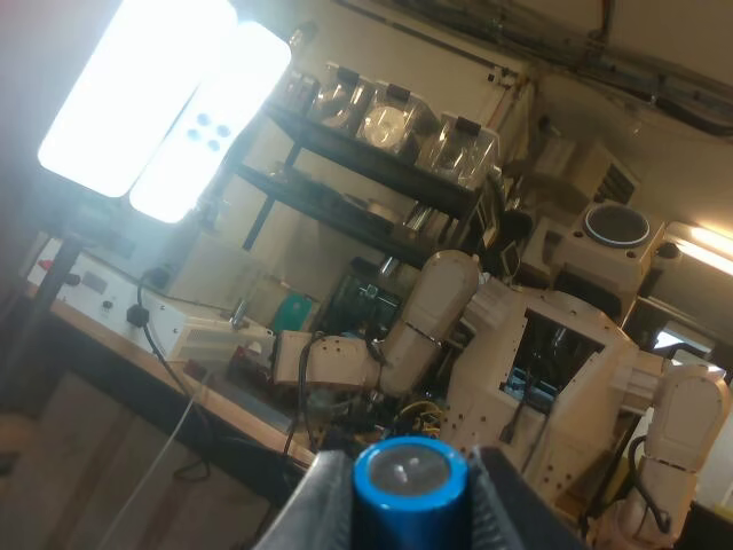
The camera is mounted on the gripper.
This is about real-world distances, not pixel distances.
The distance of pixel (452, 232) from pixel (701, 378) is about 90 inches.
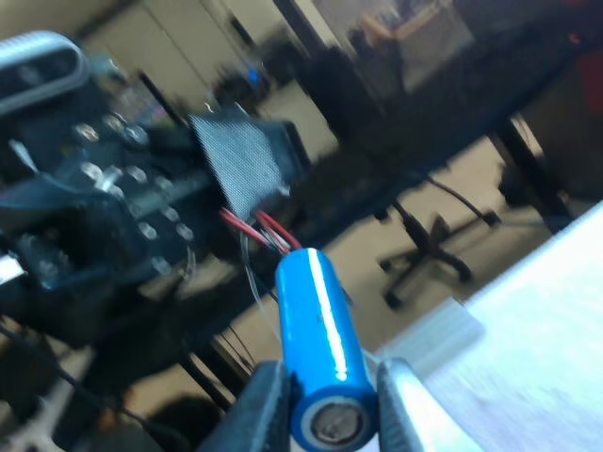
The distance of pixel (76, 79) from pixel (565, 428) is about 17 inches.
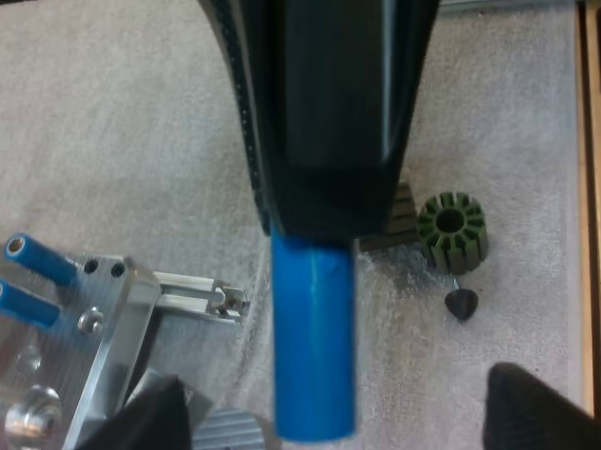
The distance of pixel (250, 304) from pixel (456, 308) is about 6 inches.
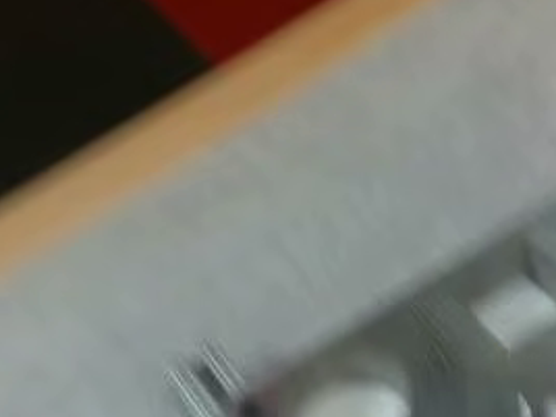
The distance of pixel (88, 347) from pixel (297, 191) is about 5 inches.
